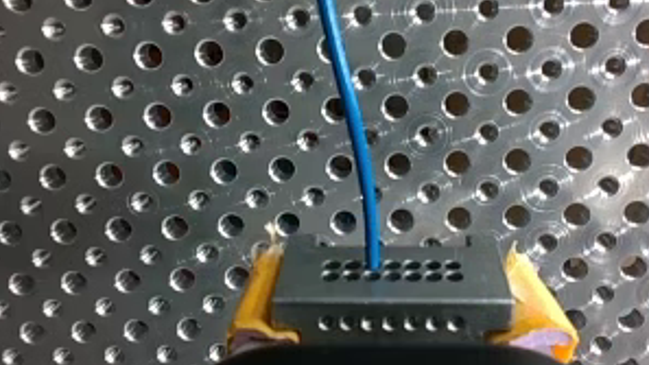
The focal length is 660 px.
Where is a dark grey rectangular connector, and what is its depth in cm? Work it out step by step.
Position in the image: (435, 298)
Edge pixels: (276, 289), (508, 289)
Span in the image = 508 - 276 = 232 px
Real span ≈ 4.0 cm
Distance from the camera = focal length × real span / span in the image = 660 × 4.0 / 232 = 11.4 cm
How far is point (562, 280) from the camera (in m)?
0.233
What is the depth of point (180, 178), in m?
0.228
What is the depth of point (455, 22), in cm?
20.9
